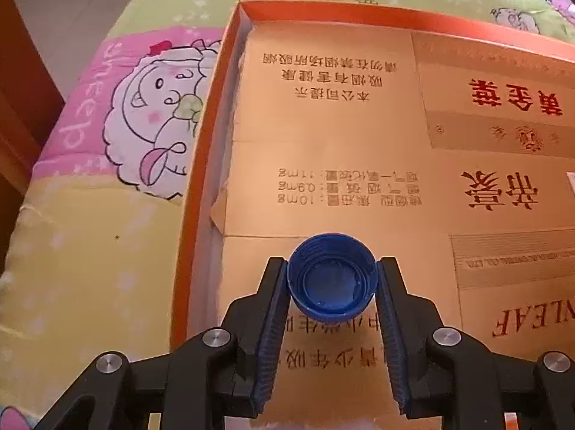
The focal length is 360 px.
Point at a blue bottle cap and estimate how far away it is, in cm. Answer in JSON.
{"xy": [333, 282], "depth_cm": 11.8}
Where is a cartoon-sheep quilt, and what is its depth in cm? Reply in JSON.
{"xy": [153, 101], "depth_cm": 19.1}
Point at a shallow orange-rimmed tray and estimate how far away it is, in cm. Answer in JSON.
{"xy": [206, 125], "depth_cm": 14.9}
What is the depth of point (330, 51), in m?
0.206
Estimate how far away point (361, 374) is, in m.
0.127
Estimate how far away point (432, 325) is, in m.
0.080
